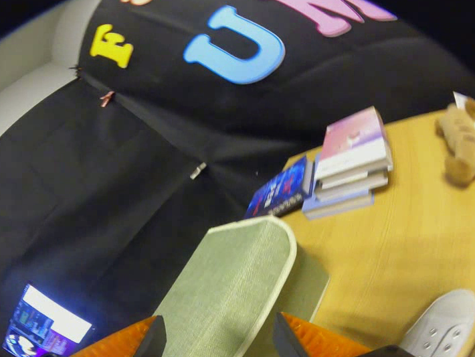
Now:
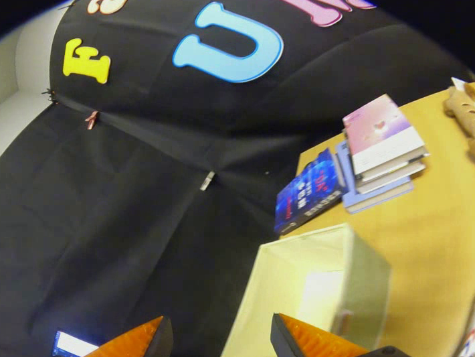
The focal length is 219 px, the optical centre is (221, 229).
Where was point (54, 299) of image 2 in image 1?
[33, 255]
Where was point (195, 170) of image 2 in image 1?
[189, 159]
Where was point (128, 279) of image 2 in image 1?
[102, 248]
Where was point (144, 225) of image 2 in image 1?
[129, 201]
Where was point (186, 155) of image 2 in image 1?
[184, 144]
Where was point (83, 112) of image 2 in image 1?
[100, 90]
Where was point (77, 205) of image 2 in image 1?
[74, 174]
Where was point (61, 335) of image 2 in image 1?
[29, 288]
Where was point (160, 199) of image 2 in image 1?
[149, 181]
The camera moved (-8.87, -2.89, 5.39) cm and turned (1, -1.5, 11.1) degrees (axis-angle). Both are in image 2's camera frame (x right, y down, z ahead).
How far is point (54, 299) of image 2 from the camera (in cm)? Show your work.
In image 1: (33, 255)
Lens distortion: too large to triangulate
Estimated depth ≈ 67.9 cm
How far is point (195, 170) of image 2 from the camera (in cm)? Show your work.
In image 1: (189, 159)
Lens distortion: too large to triangulate
Estimated depth ≈ 107.0 cm
